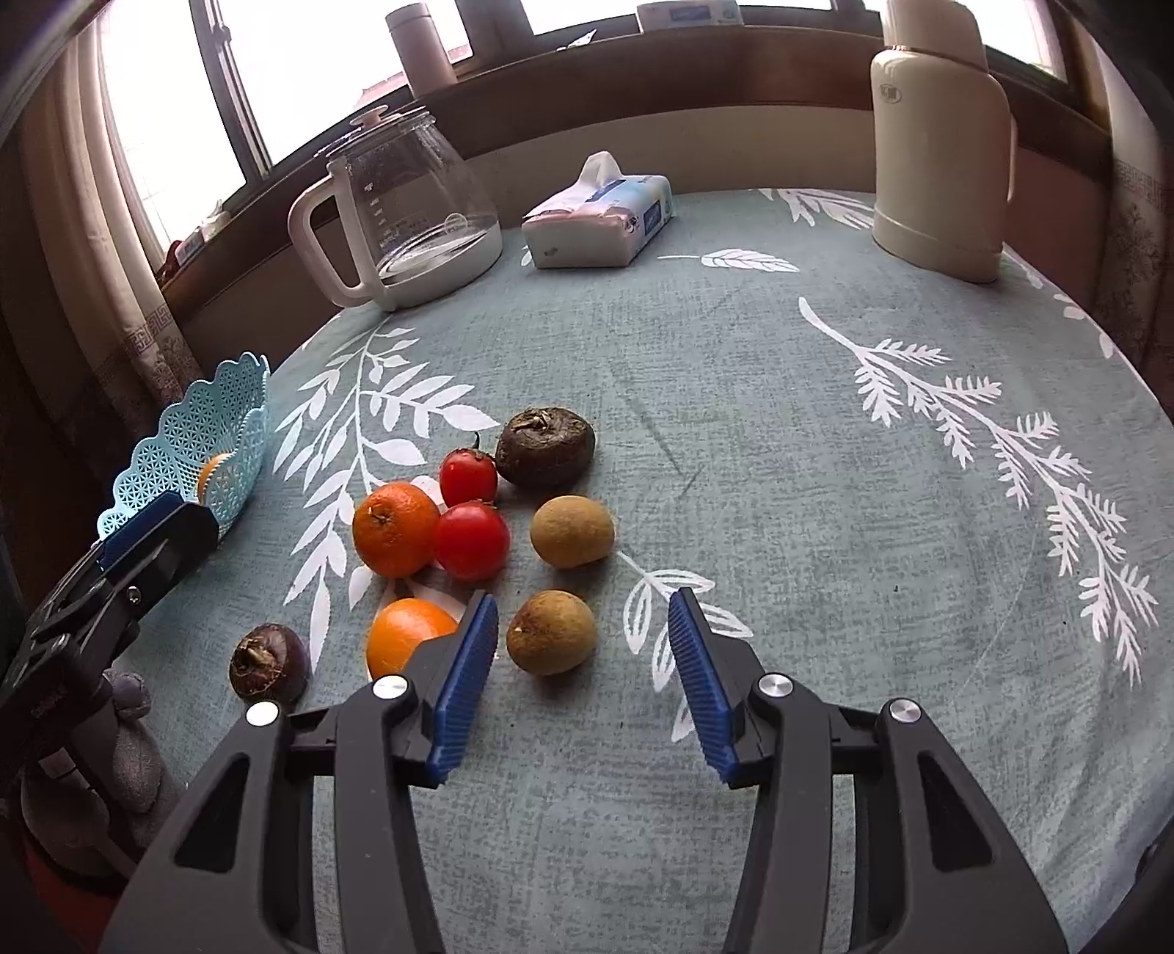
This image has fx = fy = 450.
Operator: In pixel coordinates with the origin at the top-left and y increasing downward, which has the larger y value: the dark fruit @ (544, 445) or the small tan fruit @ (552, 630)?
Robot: the small tan fruit
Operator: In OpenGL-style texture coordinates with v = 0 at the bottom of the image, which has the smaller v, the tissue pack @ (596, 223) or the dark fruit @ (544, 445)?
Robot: the dark fruit
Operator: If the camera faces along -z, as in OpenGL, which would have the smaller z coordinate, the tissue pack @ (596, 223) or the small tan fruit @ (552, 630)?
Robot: the tissue pack
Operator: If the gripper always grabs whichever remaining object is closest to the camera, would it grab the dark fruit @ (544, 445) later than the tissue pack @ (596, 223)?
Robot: no
